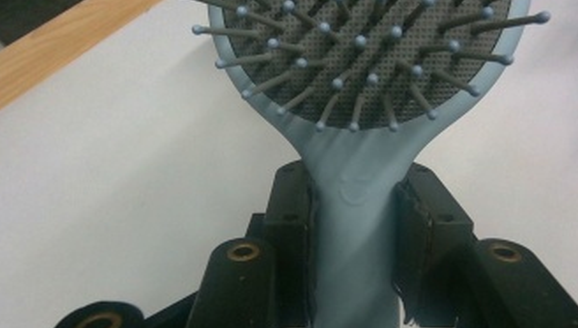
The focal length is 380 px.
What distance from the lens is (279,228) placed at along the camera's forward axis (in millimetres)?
72

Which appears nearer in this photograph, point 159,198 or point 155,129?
point 159,198

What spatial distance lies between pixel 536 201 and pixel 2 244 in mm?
355

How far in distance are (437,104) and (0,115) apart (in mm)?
359

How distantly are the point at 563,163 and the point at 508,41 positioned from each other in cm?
23.6

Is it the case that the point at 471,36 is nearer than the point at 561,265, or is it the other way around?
the point at 471,36

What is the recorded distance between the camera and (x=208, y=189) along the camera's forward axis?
10.64 inches

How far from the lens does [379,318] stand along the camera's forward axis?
84 mm

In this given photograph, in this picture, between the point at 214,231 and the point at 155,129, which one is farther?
the point at 155,129

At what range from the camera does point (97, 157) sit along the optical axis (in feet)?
0.959

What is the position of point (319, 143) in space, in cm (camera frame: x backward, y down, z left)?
(-8.3, -0.4, -0.7)

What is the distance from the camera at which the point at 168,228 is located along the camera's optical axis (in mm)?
257

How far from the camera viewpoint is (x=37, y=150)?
0.301 m

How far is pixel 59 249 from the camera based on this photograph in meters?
0.256

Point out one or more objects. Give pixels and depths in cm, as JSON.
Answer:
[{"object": "handle", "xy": [356, 260], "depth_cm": 8.4}]

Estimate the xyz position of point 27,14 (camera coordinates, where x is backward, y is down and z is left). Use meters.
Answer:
(-1.475, -0.539, 0.947)

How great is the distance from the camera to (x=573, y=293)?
0.211 m
